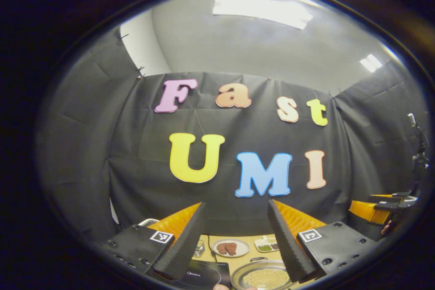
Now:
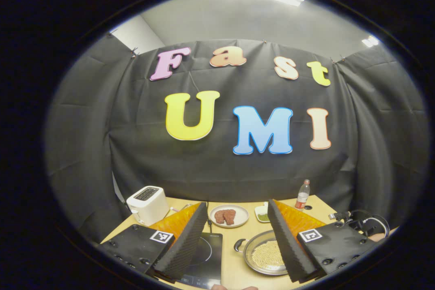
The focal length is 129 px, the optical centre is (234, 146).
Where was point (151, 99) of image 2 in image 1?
[155, 133]
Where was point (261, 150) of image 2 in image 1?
[261, 193]
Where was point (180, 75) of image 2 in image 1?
[186, 111]
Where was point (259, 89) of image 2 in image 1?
[262, 133]
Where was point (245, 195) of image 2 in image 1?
[244, 231]
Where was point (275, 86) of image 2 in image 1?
[277, 130]
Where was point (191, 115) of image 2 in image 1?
[196, 158]
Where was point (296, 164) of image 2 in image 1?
[293, 203]
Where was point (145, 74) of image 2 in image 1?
[149, 102]
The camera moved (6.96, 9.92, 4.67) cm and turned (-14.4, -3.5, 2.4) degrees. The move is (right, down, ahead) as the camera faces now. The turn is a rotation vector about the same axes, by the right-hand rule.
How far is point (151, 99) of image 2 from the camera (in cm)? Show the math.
In image 1: (155, 133)
Lens distortion: too large to triangulate
Estimated depth ~ 69.6 cm
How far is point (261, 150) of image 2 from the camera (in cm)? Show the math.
In image 1: (261, 193)
Lens distortion: too large to triangulate
Estimated depth ~ 76.9 cm
